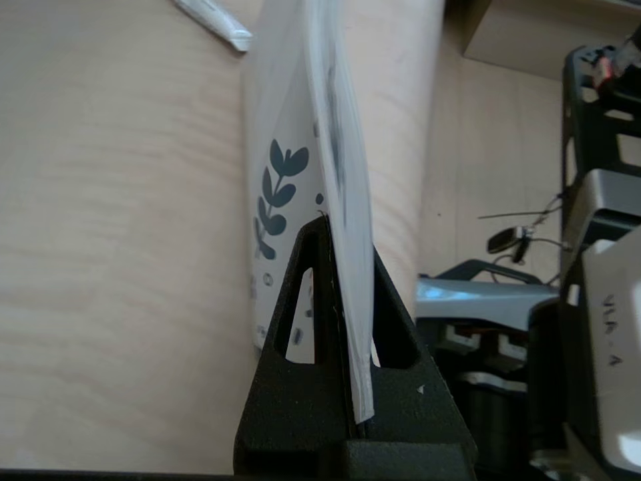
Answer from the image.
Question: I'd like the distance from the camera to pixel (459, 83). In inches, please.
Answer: The camera is 58.4 inches from pixel (459, 83).

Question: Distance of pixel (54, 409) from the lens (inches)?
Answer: I'd estimate 5.4 inches.

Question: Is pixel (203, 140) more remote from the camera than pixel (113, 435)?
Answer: Yes.

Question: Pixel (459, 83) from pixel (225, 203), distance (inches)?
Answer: Somewhere around 58.0 inches.

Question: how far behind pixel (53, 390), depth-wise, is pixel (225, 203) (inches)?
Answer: About 2.0 inches.

